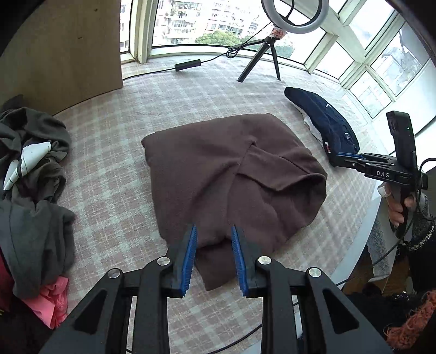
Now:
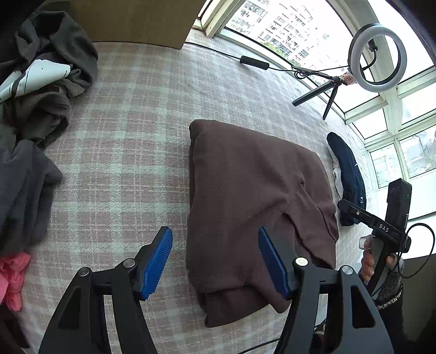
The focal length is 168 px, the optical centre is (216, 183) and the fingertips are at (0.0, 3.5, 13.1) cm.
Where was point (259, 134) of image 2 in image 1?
[201, 123]
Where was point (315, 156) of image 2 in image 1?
[270, 116]
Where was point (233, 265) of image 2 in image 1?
[200, 228]
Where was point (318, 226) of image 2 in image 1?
[290, 173]
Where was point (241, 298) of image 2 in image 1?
[224, 256]
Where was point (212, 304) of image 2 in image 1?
[202, 269]
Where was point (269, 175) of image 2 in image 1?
[213, 150]
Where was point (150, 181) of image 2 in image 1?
[132, 193]
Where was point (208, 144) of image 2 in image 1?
[150, 151]
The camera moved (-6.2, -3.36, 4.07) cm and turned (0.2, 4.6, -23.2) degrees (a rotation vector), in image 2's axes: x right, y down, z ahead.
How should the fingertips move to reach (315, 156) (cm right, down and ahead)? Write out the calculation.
Match in image 1: (270, 116)
Lens distortion: too large to triangulate
Depth ≈ 24.7 cm
Right of the camera ≈ 17.0 cm
Down from the camera ≈ -4.6 cm
Offset = (right, down, depth) − fingertips = (17.0, -4.6, 24.7) − (0.0, 3.5, 13.1) = (17.0, -8.1, 11.6) cm
Is that point where the fingertips would close? no
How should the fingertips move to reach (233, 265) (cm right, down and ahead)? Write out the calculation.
Match in image 1: (200, 228)
Lens distortion: small
Corrected for the turn = (200, 228) rotated by (-0.2, -4.6, 23.2) degrees = (170, 216)
Parallax in x = 170 − 233 = -63 px
Pixels from centre = 170 − 216 = -46 px
Depth = (focal length × move right − pixels from centre × move ahead) / parallax = (168 × (-6.2) − (-46) × 4.07) / (-63) = (-1041.6 − (-187.22)) / (-63) = -854.38 / (-63) = 13.6 cm
Right of the camera ≈ 1.5 cm
Down from the camera ≈ 7.4 cm
Offset = (right, down, depth) − fingertips = (1.5, 7.4, 13.6) − (0.0, 3.5, 13.1) = (1.5, 3.9, 0.5) cm
Is that point where the fingertips would close? no
